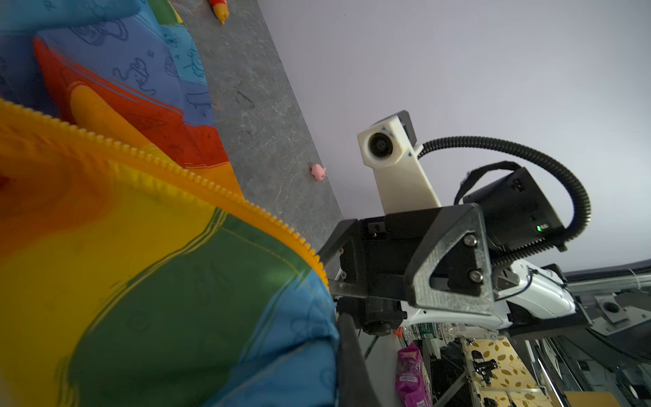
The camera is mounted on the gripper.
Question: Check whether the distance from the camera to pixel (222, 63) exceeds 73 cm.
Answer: nope

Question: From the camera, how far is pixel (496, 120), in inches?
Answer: around 23 in

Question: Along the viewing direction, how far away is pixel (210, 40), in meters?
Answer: around 0.40 m

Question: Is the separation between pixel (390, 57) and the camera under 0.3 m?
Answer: nope

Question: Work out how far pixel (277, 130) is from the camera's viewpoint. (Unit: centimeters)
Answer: around 51 cm

